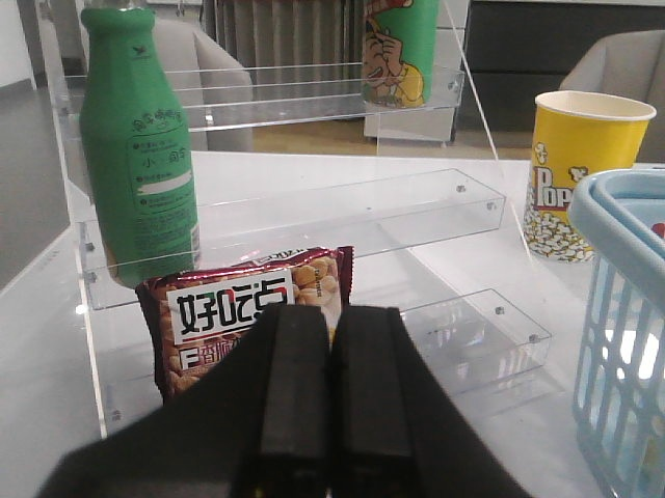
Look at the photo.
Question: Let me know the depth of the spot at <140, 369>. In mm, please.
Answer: Its depth is about 434 mm.

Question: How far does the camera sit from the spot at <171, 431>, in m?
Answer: Around 0.069 m.

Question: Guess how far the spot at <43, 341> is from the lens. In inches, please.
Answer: About 18.2 in.

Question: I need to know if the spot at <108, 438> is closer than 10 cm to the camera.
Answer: yes

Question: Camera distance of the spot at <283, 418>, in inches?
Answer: It's roughly 3.0 in from the lens.

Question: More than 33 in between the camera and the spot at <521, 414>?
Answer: no

